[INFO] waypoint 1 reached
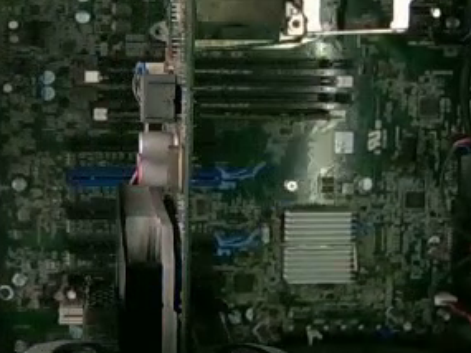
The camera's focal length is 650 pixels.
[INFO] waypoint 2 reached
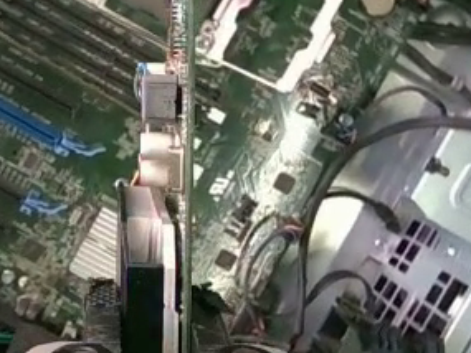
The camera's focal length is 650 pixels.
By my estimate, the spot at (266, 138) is 15.7 in from the camera.
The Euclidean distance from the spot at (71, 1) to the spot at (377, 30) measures 7.2 in.
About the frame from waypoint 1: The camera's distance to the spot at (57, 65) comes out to 14.6 in.
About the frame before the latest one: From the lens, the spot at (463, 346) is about 17.2 in away.
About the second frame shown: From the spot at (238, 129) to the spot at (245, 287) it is 3.8 in.
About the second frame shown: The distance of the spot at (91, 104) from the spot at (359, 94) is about 6.4 in.
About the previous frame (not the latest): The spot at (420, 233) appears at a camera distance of 17.1 in.
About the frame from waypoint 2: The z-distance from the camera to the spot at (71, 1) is 14.3 in.
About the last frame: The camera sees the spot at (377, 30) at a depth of 15.9 in.
